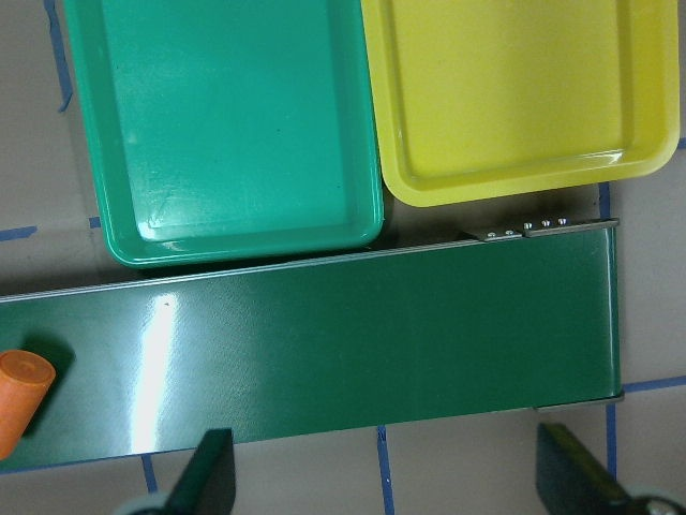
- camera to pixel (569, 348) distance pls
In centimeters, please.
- Close to 43 cm.
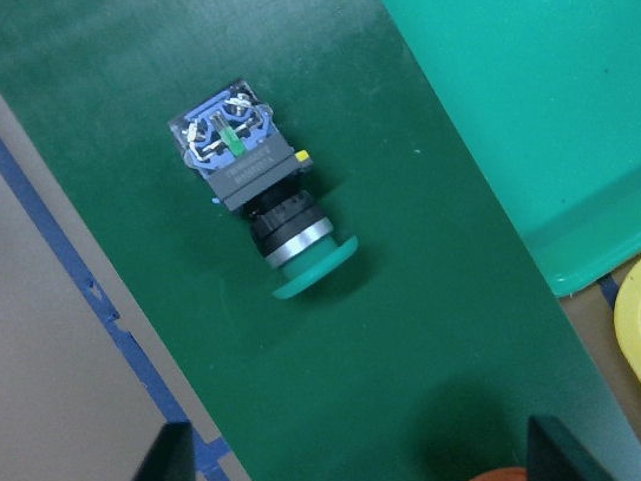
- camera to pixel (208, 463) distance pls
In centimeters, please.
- Close to 29 cm.
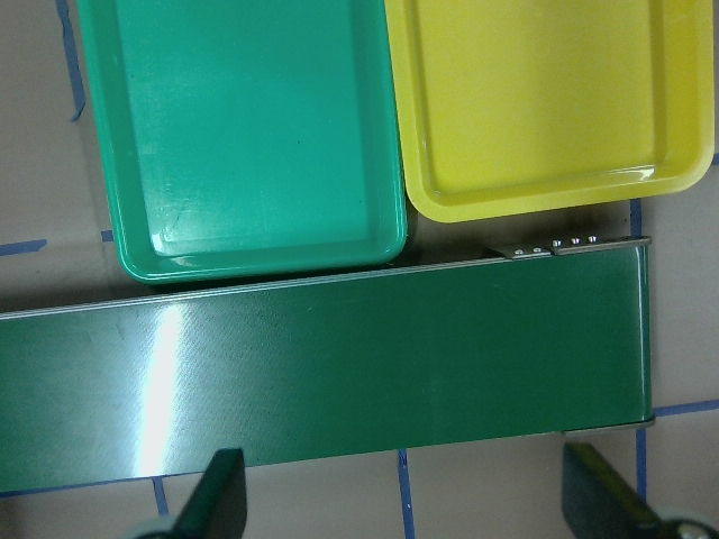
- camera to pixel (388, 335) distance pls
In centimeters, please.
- Close to 42 cm.
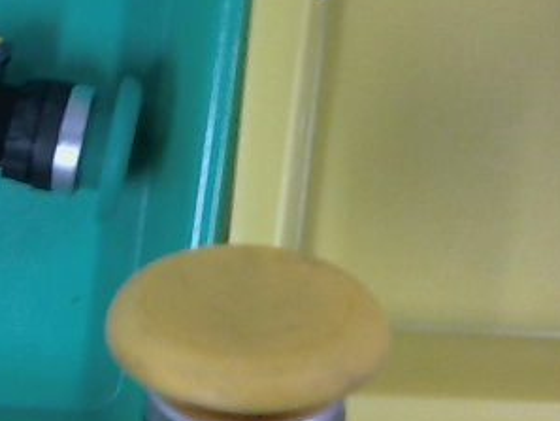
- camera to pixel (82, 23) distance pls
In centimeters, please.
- Close to 24 cm.
